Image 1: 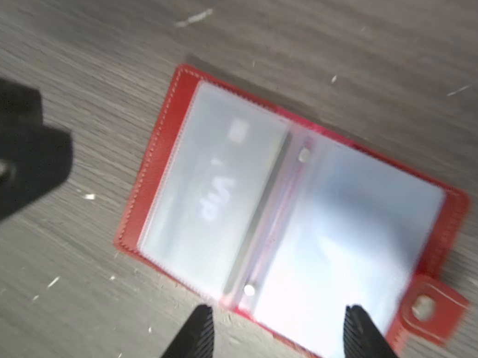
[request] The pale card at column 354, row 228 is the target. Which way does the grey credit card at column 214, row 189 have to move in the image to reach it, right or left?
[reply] Right.
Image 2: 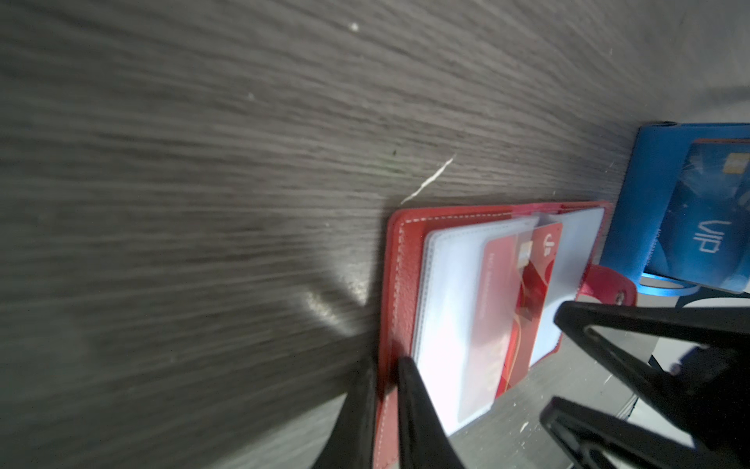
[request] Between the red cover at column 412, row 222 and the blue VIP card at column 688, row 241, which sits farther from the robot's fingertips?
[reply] The blue VIP card.
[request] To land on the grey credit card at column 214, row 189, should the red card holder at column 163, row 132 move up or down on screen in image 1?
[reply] Down.
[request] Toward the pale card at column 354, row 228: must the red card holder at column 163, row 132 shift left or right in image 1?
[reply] Right.
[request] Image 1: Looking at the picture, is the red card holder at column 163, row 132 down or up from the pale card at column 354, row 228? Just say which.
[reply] Up.
